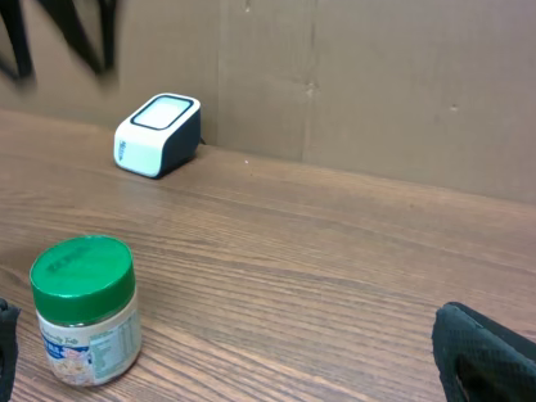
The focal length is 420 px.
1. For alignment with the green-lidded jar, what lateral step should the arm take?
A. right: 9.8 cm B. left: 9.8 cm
B.
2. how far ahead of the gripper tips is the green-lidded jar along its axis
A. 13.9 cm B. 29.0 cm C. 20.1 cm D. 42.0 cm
A.
